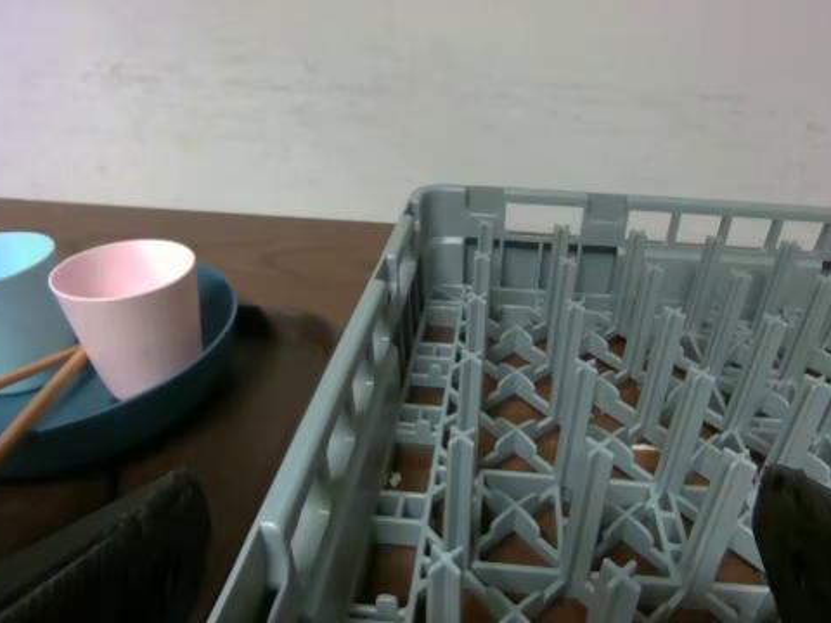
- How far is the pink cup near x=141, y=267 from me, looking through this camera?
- Around 34 cm.
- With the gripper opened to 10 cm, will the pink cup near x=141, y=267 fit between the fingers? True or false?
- True.
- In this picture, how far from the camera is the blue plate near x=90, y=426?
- The blue plate near x=90, y=426 sits about 28 cm away.
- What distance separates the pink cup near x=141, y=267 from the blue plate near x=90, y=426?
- I'd say 11 cm.
